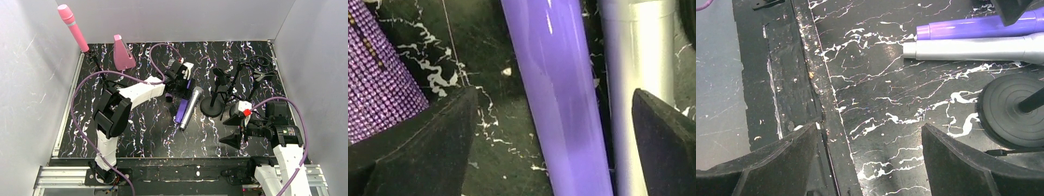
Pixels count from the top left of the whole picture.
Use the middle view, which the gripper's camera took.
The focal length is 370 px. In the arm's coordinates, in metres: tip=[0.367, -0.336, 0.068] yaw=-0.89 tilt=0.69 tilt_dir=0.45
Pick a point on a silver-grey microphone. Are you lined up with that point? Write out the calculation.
Silver-grey microphone: pixel (640, 40)
Going straight down, the gripper lands at: (546, 84)
Error right in the picture ≈ 0.043 m
Error up in the picture ≈ 0.019 m
Picture right, in the arm's axes = (cos(yaw), sin(yaw)) = (cos(-0.89), sin(-0.89)) = (0.629, -0.777)
Picture up, in the arm's axes = (-sin(yaw), cos(yaw)) = (0.777, 0.629)
Move = error right × picture right + error up × picture up = 0.043 × (0.629, -0.777) + 0.019 × (0.777, 0.629) = (0.042, -0.021) m
New position = tip + move = (0.367, -0.336) + (0.042, -0.021) = (0.409, -0.357) m
Length of the move = √(0.042² + (-0.021)²) = 0.047 m
Lined up (within 0.02 m)? 0.047 ≥ 0.02, so no
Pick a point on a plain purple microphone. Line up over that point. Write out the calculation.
Plain purple microphone: pixel (547, 40)
Going straight down, the gripper lands at: (546, 84)
Error right in the picture ≈ -0.001 m
Error up in the picture ≈ 0.020 m
Picture right, in the arm's axes = (cos(yaw), sin(yaw)) = (cos(-0.89), sin(-0.89)) = (0.629, -0.777)
Picture up, in the arm's axes = (-sin(yaw), cos(yaw)) = (0.777, 0.629)
Move = error right × picture right + error up × picture up = -0.001 × (0.629, -0.777) + 0.020 × (0.777, 0.629) = (0.015, 0.013) m
New position = tip + move = (0.367, -0.336) + (0.015, 0.013) = (0.382, -0.323) m
Length of the move = √(0.015² + 0.013²) = 0.01985 m
Already lined up (within 0.02 m)? 0.01985 < 0.02, so yes
